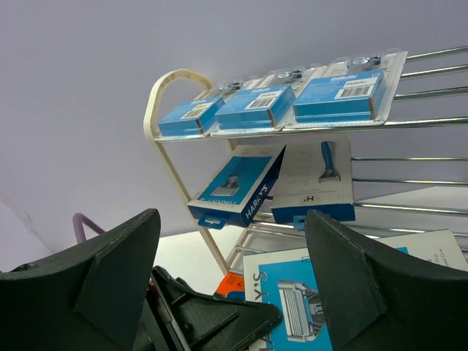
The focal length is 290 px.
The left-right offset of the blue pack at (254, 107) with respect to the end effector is 0.03 m right.
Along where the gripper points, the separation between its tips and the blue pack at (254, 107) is 0.20 m.
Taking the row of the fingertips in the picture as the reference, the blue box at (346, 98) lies above it.
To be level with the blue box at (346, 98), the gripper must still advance 0.15 m.
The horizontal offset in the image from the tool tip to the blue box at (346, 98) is 0.11 m right.
